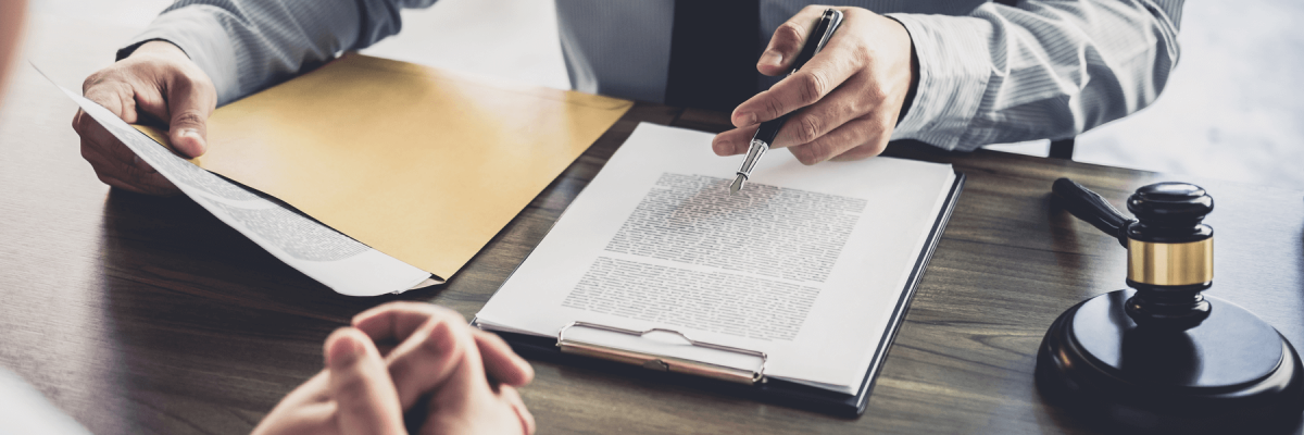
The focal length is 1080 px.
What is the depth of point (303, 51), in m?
0.93
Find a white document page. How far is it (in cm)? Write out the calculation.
Pixel: (730, 258)
Edge pixels: (500, 289), (922, 246)
Size in pixels = √((922 - 500)² + (289 - 246)²) = 424 px
Real size ≈ 24.4 cm
Distance = focal length · real size / size in pixels = 1080 · 24.4 / 424 = 62.2 cm
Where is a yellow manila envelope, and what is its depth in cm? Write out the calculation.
Pixel: (403, 151)
Edge pixels: (141, 128), (587, 148)
Size in pixels = √((587 - 141)² + (148 - 128)²) = 446 px
Real size ≈ 31.6 cm
Distance = focal length · real size / size in pixels = 1080 · 31.6 / 446 = 76.5 cm
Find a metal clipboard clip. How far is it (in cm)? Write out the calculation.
Pixel: (664, 361)
Edge pixels: (556, 337), (763, 371)
Size in pixels = √((763 - 556)² + (371 - 337)²) = 210 px
Real size ≈ 10.3 cm
Distance = focal length · real size / size in pixels = 1080 · 10.3 / 210 = 53.0 cm
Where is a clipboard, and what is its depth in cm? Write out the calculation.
Pixel: (732, 376)
Edge pixels: (475, 325), (901, 322)
Size in pixels = √((901 - 475)² + (325 - 322)²) = 426 px
Real size ≈ 21.0 cm
Distance = focal length · real size / size in pixels = 1080 · 21.0 / 426 = 53.2 cm
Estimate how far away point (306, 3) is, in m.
0.97
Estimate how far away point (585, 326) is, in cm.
55.9
